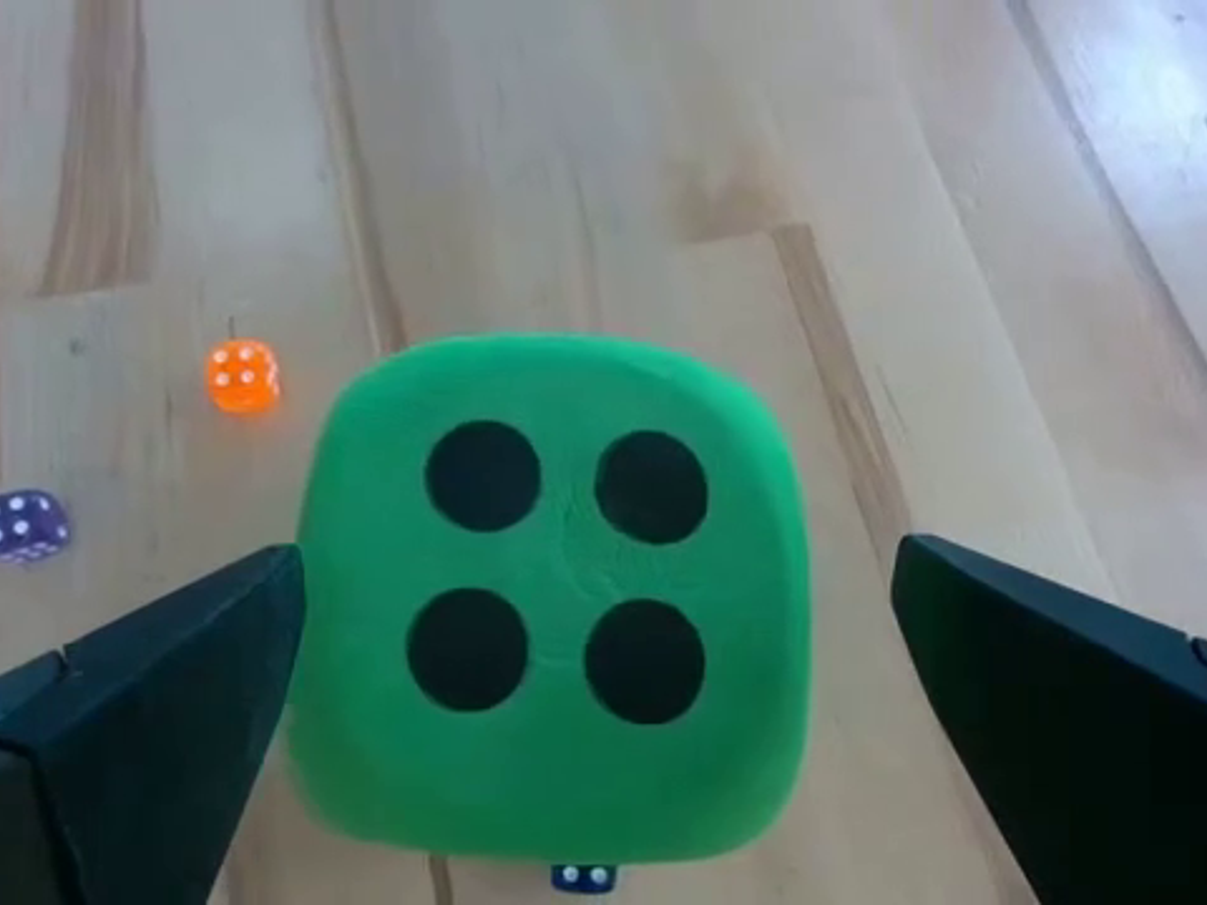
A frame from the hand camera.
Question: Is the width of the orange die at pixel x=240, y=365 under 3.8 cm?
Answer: Yes.

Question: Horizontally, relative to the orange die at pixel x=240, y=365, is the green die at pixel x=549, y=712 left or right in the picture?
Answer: Right.

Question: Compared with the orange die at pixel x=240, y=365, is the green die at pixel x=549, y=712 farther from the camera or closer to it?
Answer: Closer.

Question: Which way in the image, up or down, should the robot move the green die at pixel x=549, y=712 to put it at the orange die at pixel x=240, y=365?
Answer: Up.

